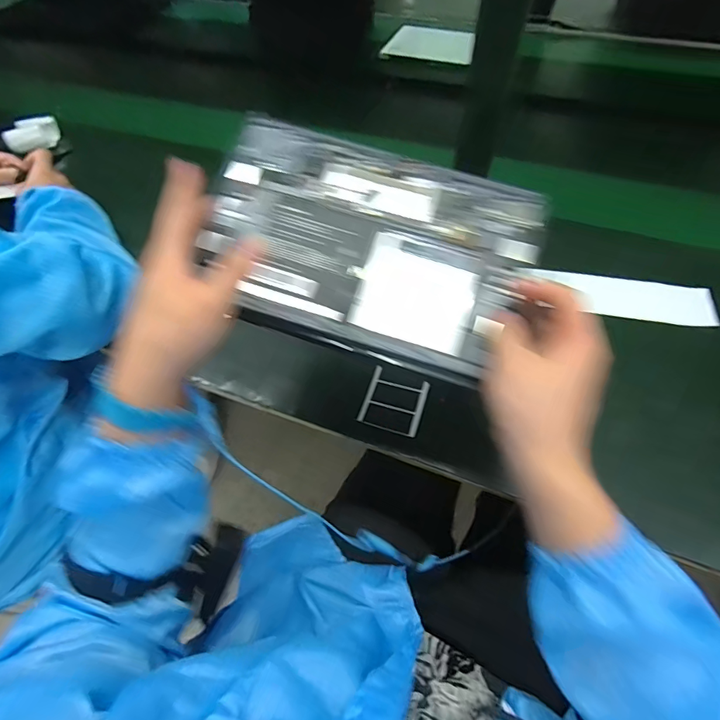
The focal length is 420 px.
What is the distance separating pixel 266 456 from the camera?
1.116 m

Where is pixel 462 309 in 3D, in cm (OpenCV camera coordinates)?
(8.0, -4.0, 32.9)

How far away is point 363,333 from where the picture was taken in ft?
1.062

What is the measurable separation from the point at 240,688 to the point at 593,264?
2.086 ft

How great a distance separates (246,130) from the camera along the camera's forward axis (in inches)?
14.12

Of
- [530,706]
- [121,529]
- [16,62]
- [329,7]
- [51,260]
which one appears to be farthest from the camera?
[16,62]

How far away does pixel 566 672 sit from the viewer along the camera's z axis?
268 mm

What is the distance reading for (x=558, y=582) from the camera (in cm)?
26.8

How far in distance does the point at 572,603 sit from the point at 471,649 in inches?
13.56

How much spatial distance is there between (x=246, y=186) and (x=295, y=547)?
40.4cm

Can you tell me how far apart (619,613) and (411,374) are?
264 mm

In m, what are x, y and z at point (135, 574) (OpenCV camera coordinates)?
(-0.161, 0.154, 0.301)

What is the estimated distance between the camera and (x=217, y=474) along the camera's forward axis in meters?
1.127

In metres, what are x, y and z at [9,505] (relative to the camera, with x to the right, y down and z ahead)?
(-0.483, 0.200, 0.579)

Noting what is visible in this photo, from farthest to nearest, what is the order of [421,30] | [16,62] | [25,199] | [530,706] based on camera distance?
[16,62], [421,30], [25,199], [530,706]

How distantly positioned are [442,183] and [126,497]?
0.338 m

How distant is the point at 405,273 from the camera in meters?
0.336

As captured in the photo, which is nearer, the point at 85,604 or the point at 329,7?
the point at 85,604

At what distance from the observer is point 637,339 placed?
47.8 cm

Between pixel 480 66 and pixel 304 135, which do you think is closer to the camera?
pixel 304 135

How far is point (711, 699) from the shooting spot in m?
0.231

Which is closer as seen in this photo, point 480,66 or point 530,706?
point 530,706

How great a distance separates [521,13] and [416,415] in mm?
391
